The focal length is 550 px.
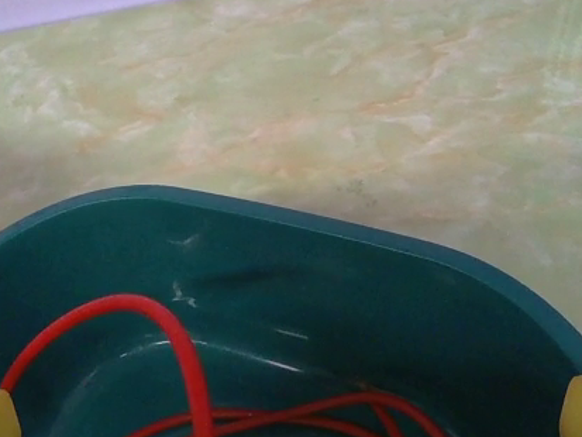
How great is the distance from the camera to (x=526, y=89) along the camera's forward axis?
10.59 inches

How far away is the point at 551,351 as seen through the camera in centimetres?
12.0

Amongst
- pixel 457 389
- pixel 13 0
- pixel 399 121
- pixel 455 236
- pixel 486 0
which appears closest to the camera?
pixel 457 389

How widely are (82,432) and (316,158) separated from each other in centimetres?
14.7

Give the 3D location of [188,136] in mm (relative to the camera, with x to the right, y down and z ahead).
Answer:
(-53, -42, 279)

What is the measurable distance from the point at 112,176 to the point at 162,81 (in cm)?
8.0

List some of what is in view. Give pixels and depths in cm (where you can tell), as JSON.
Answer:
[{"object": "red cable", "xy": [197, 423]}, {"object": "teal tray", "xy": [388, 296], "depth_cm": 14.8}]

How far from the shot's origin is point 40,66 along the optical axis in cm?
34.8

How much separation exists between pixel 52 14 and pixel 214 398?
1.217ft

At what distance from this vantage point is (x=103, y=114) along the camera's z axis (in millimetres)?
302

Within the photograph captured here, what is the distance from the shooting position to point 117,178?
0.865 feet

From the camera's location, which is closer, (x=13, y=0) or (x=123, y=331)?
(x=123, y=331)

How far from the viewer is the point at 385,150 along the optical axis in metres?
0.252

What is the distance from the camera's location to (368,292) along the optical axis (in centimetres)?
15.1

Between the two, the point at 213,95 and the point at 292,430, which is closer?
the point at 292,430

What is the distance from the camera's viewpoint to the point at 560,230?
0.210 m

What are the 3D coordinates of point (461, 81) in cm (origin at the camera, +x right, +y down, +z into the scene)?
(8.7, -7.1, 28.0)

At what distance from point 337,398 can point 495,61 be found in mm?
204
